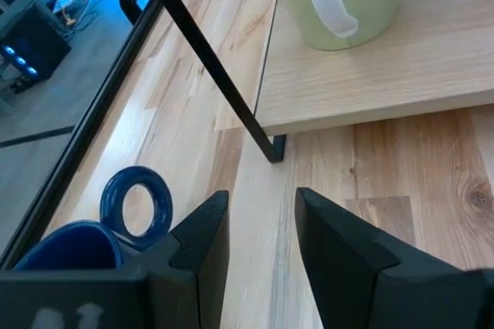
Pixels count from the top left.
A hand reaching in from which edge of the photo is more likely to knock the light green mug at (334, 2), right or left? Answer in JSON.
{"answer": "right"}
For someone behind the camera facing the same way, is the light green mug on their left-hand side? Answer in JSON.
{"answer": "no"}
